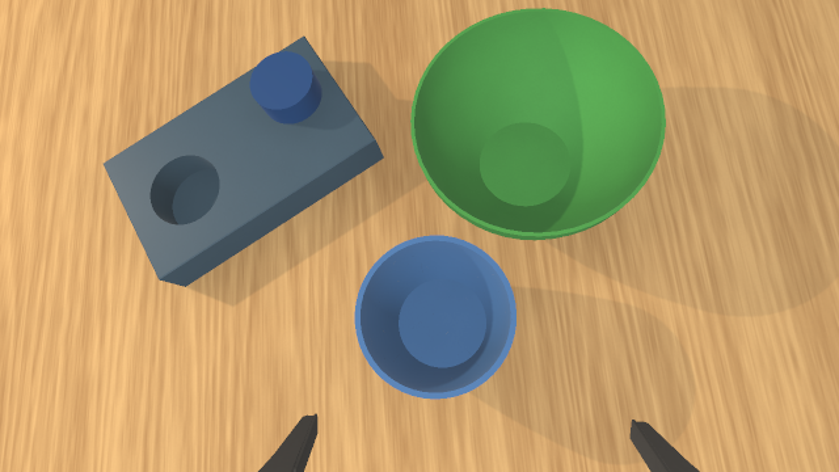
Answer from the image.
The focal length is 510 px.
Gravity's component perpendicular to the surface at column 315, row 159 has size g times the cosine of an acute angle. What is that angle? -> ~0°
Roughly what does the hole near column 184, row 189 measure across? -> ~3.1 cm
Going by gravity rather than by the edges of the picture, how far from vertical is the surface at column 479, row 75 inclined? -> ~28°
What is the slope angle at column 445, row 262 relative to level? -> ~74°
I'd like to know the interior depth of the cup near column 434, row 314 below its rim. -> ~3.4 cm
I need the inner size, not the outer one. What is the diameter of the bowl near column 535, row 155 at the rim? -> ~8.4 cm
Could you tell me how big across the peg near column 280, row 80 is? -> ~2.7 cm
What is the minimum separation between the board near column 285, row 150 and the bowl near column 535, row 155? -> ~2.5 cm
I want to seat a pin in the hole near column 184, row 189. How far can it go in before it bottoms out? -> ~1.6 cm
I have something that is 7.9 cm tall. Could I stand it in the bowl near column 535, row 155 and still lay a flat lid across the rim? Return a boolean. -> false
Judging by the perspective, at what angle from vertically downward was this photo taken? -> ~16°
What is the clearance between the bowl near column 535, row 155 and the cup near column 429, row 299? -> ~0.6 cm
